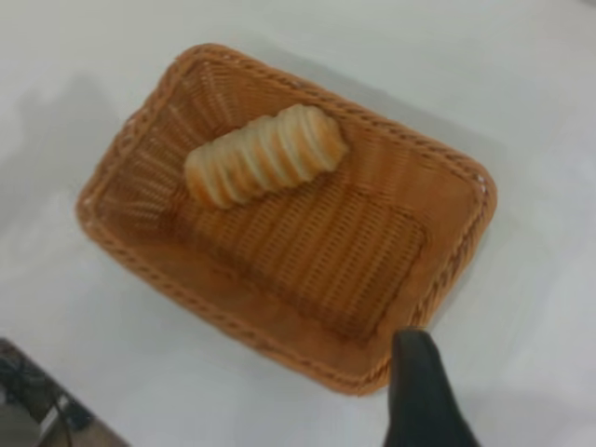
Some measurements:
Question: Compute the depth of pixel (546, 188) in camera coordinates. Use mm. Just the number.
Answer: 494

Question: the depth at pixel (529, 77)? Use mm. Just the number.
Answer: 525

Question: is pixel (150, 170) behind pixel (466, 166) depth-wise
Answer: Yes.

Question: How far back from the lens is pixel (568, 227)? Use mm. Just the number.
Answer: 481

